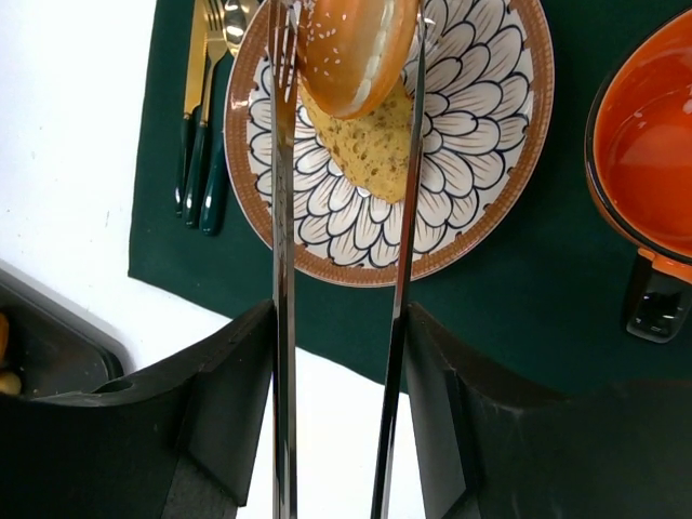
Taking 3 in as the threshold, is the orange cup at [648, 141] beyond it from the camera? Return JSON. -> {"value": true}
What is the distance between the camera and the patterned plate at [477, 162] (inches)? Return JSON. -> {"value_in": 9.3}
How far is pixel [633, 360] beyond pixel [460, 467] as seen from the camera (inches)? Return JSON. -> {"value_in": 5.6}
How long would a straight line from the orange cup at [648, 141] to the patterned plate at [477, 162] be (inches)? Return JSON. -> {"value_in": 3.2}
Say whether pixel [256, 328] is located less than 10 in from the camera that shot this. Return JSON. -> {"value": true}
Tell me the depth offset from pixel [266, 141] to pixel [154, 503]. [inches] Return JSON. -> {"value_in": -9.0}
